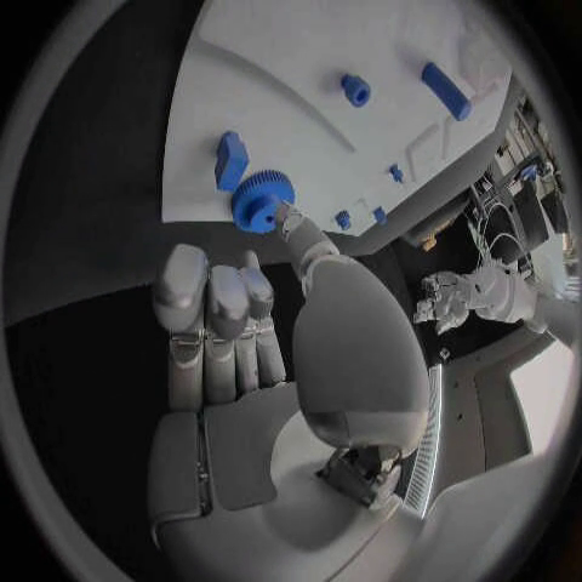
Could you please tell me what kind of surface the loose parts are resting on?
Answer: They are resting on a pale, whitish surface with some raised or recessed shapes in it.
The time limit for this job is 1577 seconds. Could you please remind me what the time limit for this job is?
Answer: The time limit for this job is 1577 seconds.
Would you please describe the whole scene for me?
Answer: A grey robotic hand is in the foreground, with its thumb close to one of several blue parts on a pale surface. A second robotic hand is visible on the right, with cables and other equipment behind it. The view is circular and distorted, with dark edges.
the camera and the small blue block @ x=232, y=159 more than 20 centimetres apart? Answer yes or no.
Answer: No.
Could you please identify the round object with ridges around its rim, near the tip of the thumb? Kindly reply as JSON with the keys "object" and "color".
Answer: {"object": "gear", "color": "blue"}
